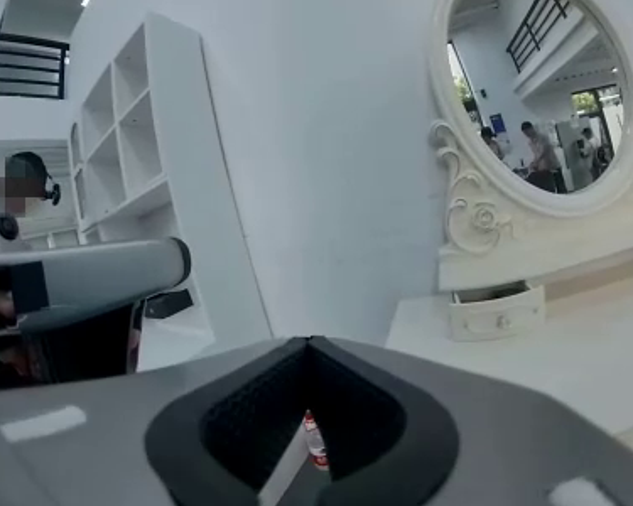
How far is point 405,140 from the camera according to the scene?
1.898 ft

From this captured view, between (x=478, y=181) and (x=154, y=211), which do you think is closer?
(x=478, y=181)

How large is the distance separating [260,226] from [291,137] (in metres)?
0.31

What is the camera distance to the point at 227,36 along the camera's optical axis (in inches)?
27.53

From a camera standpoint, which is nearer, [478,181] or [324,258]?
[478,181]

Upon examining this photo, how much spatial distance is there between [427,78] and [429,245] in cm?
42.3

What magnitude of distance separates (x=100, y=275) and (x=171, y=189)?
66.3 cm

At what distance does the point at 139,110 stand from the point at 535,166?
1179 millimetres

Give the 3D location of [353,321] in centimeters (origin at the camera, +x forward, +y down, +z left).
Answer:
(78.5, 21.2, -11.4)

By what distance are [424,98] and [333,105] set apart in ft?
0.81

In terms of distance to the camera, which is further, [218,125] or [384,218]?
[218,125]

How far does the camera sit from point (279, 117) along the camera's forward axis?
707 mm

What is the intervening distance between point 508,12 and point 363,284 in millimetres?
820

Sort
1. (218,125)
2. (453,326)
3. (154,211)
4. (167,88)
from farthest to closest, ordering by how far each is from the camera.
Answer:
(154,211), (218,125), (167,88), (453,326)

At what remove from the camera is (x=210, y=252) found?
2.437 feet

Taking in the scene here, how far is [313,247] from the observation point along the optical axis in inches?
30.62

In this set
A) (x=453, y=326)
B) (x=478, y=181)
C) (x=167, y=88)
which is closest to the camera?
(x=453, y=326)

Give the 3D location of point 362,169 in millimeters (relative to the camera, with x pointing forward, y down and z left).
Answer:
(648, -221, -124)

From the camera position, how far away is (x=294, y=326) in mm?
892

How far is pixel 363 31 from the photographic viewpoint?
52.5 cm

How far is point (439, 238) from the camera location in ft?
2.00

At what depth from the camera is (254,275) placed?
906mm

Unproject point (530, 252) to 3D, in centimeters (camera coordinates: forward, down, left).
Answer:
(45.8, 1.4, -45.8)
